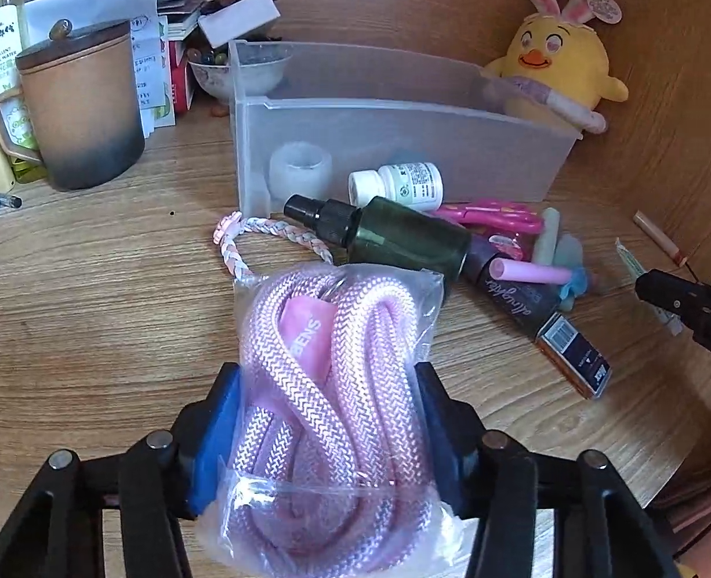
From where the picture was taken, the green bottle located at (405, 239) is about 0.158 m away.
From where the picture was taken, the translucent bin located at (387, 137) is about 0.187 m away.
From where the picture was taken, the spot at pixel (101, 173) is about 0.200 m away.
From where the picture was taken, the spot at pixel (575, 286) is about 0.181 m away.
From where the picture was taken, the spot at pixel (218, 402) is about 0.088 m away.
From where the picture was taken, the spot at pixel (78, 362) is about 0.125 m away.
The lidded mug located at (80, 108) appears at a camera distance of 0.157 m.
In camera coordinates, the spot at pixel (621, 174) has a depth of 0.369 m.
